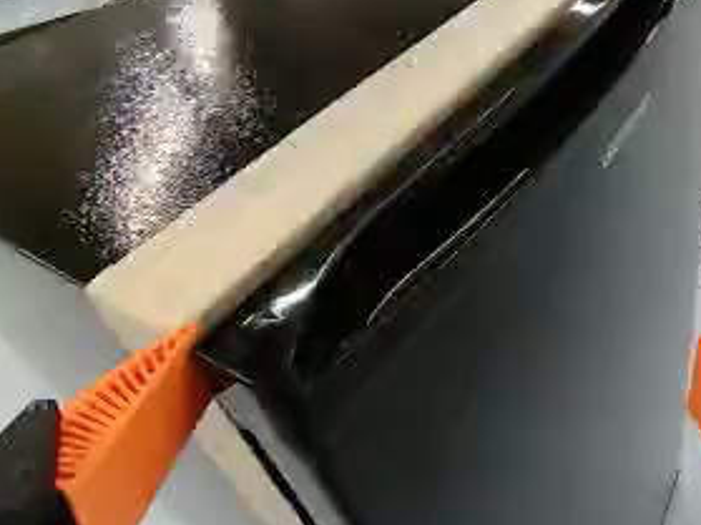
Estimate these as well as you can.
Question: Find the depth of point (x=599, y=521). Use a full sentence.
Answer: The z-distance from the camera to point (x=599, y=521) is 48.8 centimeters.

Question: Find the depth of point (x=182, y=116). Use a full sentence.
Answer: The z-distance from the camera to point (x=182, y=116) is 29.5 centimeters.

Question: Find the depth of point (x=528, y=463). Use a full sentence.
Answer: The z-distance from the camera to point (x=528, y=463) is 32.3 centimeters.

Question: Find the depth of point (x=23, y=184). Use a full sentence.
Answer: The z-distance from the camera to point (x=23, y=184) is 28.1 centimeters.

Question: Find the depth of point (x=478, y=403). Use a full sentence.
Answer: The z-distance from the camera to point (x=478, y=403) is 25.5 centimeters.

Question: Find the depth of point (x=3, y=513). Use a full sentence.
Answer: The z-distance from the camera to point (x=3, y=513) is 12.1 centimeters.

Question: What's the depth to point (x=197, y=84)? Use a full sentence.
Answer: The distance from the camera to point (x=197, y=84) comes out to 32.3 centimeters.

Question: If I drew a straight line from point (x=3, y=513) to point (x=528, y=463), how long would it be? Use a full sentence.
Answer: From point (x=3, y=513) to point (x=528, y=463) it is 26.4 centimeters.

